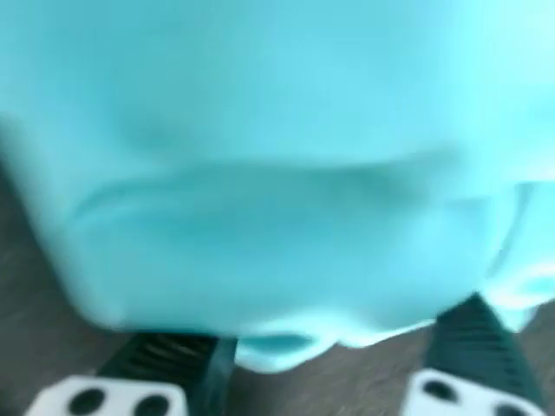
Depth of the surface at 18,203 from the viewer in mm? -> 127 mm
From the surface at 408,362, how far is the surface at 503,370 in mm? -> 76 mm
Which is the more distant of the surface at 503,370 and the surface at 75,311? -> The surface at 75,311
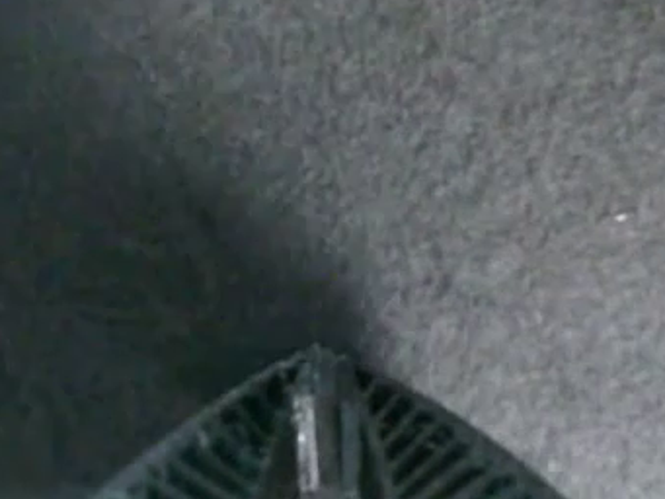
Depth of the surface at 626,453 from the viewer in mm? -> 128 mm
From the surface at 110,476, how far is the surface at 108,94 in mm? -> 52 mm
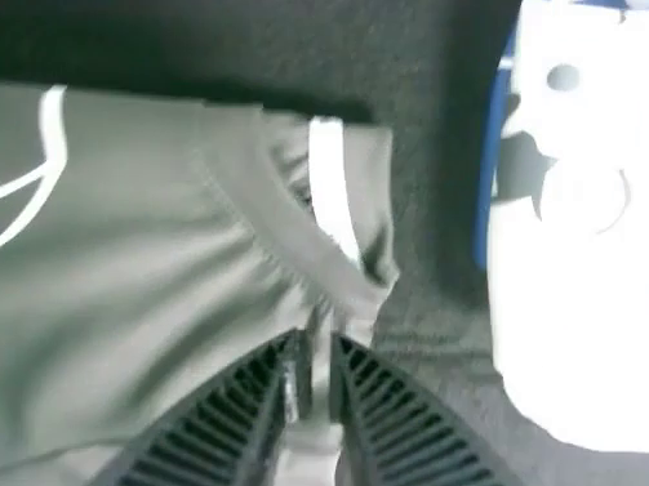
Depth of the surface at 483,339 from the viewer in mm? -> 229 mm
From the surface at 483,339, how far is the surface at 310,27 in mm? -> 135 mm
